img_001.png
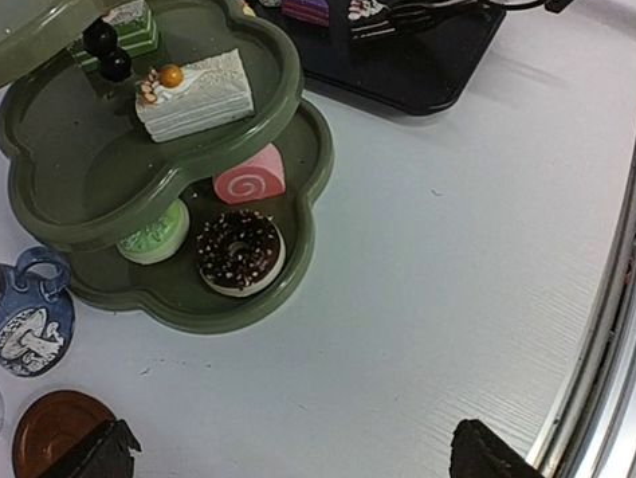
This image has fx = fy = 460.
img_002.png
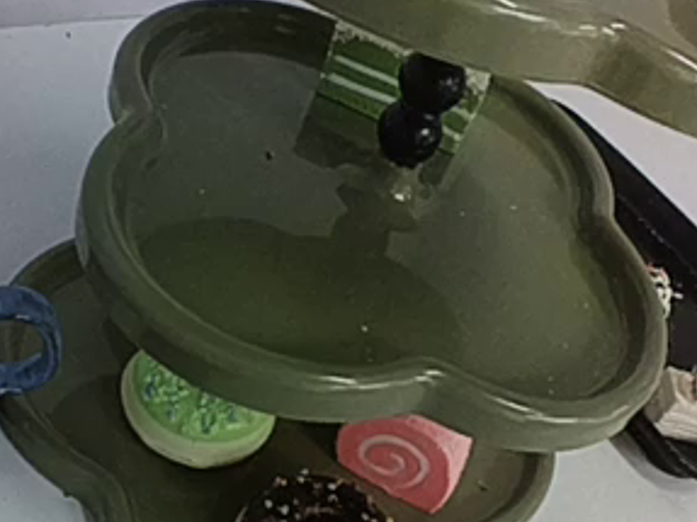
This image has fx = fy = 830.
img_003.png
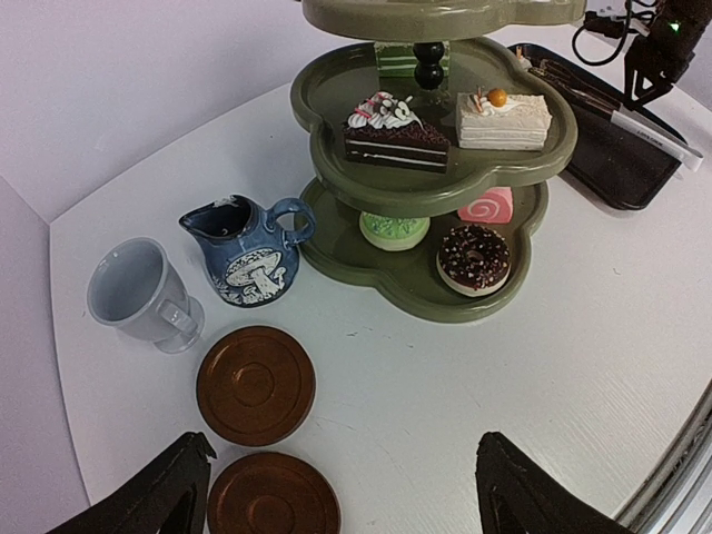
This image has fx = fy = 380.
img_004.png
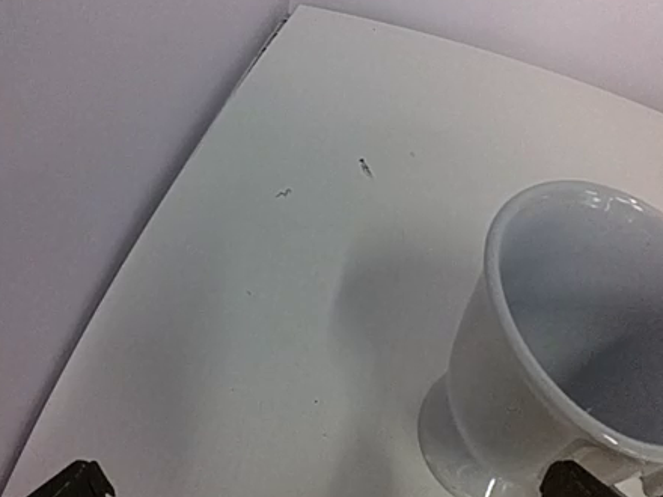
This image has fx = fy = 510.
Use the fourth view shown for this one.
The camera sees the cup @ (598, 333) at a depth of 6.5 inches.
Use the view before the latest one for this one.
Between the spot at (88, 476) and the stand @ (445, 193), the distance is 16.5 inches.
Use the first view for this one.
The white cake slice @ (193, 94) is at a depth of 9.5 inches.
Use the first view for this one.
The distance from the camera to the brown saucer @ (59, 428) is 11.9 inches.
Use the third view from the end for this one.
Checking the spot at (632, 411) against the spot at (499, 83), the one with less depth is the spot at (632, 411).
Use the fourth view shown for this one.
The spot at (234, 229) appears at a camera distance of 9.4 inches.
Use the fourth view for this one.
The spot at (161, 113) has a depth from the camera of 9.2 inches.
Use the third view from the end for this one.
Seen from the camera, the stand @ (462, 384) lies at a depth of 9.5 inches.
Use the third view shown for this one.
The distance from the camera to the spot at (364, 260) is 14.4 inches.
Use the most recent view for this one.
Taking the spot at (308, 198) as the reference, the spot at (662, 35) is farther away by 4.0 inches.
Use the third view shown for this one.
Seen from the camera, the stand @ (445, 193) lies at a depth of 9.0 inches.
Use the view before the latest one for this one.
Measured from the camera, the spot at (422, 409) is 11.4 inches away.
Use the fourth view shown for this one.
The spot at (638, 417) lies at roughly 5.4 inches from the camera.
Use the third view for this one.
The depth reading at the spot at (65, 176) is 18.8 inches.
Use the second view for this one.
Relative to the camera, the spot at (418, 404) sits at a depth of 9.5 inches.
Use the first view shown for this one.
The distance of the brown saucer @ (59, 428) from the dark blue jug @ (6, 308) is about 4.1 inches.
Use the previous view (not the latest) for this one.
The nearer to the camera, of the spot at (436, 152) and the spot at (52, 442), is the spot at (436, 152).
